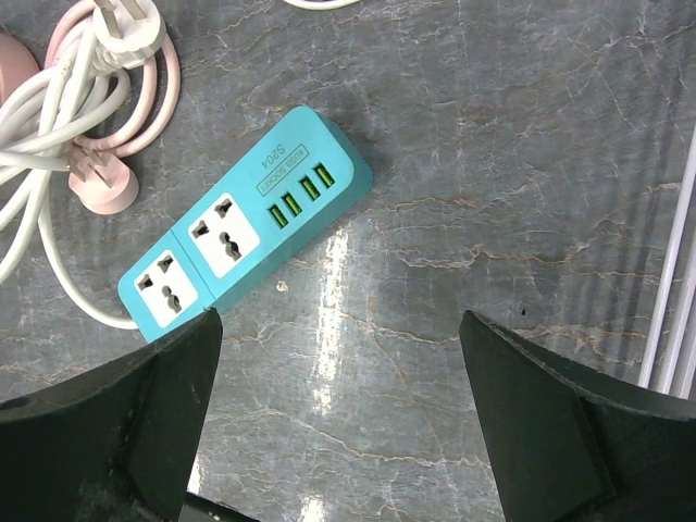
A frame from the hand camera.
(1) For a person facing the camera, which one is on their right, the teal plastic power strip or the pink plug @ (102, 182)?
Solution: The pink plug.
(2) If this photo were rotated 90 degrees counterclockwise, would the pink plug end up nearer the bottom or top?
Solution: Bottom.
